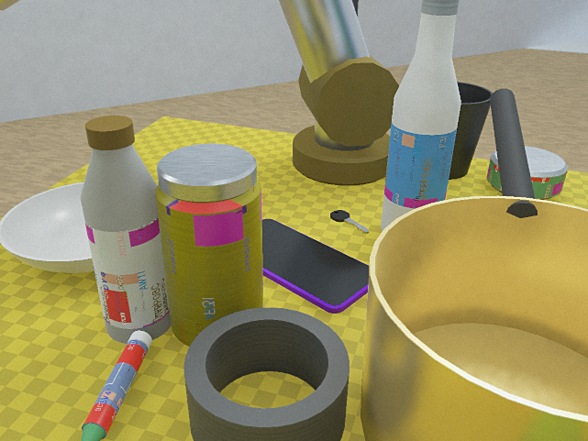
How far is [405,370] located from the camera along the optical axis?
0.915 feet

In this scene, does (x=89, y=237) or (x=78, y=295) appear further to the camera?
(x=78, y=295)

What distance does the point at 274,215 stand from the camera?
601 mm

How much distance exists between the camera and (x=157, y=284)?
41.4 cm

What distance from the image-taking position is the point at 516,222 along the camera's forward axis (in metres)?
0.40

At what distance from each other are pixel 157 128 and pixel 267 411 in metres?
0.59

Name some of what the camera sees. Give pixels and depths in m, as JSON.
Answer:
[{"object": "bottle", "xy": [425, 114], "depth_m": 0.489}, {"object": "phone", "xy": [312, 268], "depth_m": 0.503}, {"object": "key", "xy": [346, 218], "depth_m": 0.592}]

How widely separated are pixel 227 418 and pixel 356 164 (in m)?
0.40

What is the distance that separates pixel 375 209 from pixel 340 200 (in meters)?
0.04

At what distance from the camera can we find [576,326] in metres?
0.41

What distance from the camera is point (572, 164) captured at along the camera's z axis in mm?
2574

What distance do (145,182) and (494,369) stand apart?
280mm

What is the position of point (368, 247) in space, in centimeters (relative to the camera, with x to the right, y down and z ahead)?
(7.3, 2.6, 55.0)

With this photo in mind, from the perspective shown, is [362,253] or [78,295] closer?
[78,295]

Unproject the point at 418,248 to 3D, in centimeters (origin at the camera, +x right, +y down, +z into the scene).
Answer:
(8.8, 1.9, 39.5)

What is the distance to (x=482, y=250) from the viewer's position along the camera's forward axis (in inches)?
16.35

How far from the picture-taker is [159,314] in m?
0.43

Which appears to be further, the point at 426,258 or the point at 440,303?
the point at 440,303
